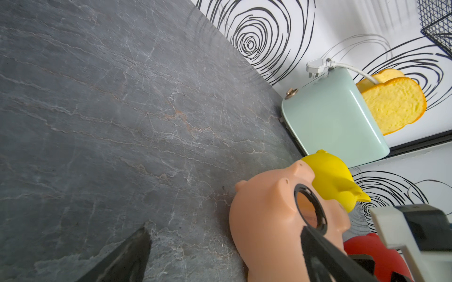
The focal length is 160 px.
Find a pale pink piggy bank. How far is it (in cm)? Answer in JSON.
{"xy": [278, 204], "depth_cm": 13.3}
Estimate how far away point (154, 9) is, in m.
0.252
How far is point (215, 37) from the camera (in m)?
0.359
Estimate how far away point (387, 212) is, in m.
0.153
